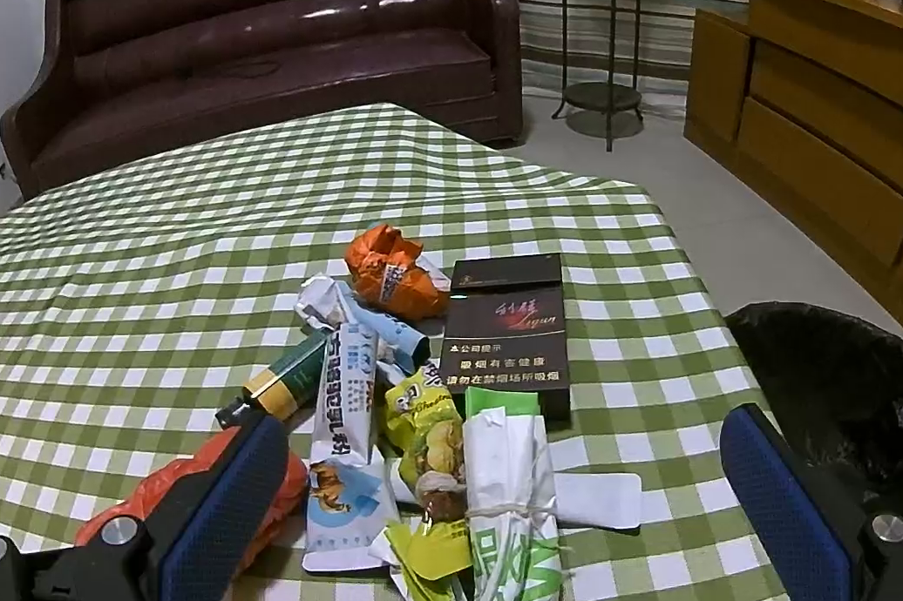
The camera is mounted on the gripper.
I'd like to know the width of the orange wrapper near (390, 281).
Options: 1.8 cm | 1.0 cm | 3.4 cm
3.4 cm
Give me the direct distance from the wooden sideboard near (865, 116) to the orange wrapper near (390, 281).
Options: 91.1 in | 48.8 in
48.8 in
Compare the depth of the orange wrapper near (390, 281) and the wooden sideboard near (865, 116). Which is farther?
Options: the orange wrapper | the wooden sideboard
the wooden sideboard
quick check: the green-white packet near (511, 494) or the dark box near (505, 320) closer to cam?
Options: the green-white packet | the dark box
the green-white packet
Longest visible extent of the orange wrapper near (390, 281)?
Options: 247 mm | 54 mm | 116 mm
54 mm
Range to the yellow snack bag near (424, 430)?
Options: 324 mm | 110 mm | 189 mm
189 mm
